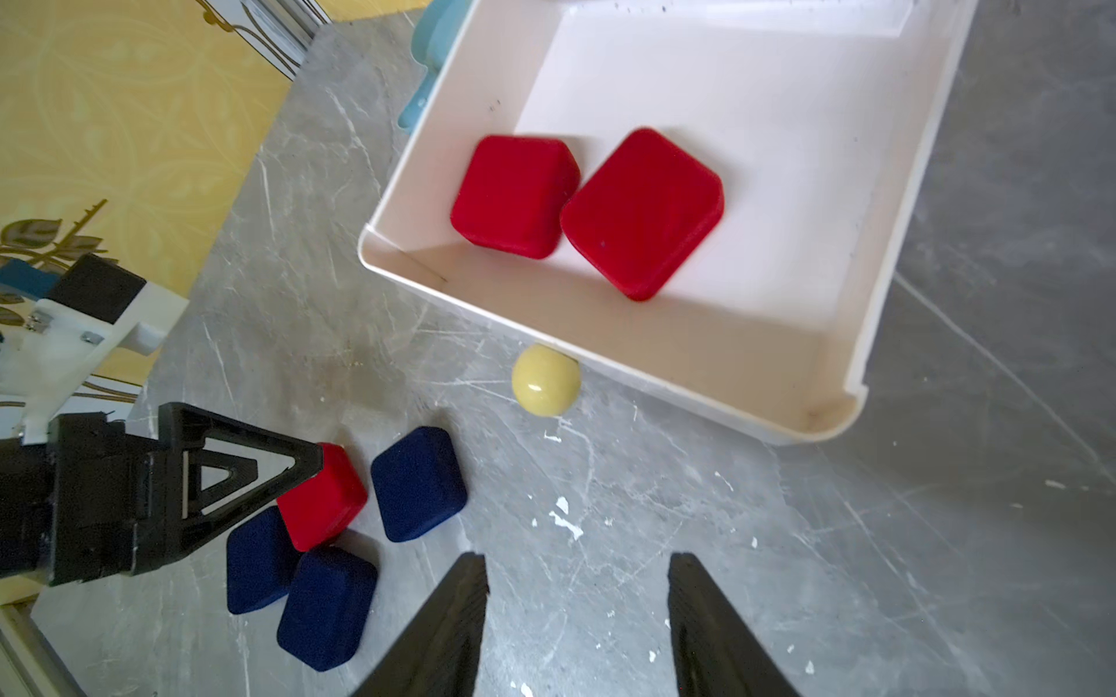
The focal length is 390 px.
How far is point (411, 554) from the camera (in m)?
0.271
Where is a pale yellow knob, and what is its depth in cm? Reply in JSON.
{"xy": [544, 373], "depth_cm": 15.5}
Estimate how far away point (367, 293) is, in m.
0.358
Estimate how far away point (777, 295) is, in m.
0.163
